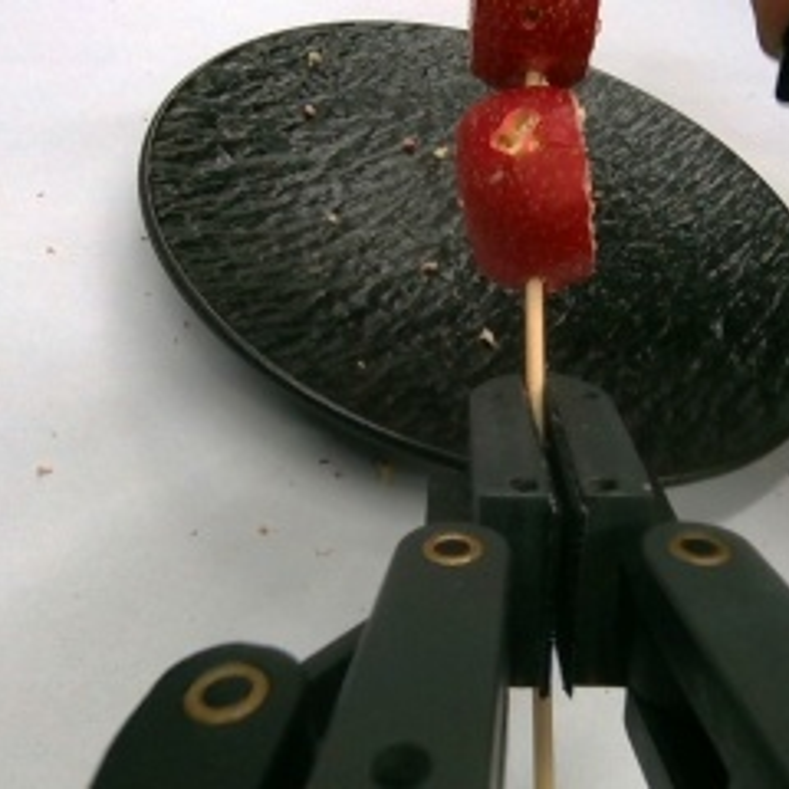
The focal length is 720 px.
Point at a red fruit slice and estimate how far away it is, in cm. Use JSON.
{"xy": [521, 139], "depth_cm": 9.2}
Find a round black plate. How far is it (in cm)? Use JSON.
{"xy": [304, 212], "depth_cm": 20.3}
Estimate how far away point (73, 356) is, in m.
0.17
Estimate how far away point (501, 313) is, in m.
0.20
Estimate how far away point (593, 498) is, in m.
0.08
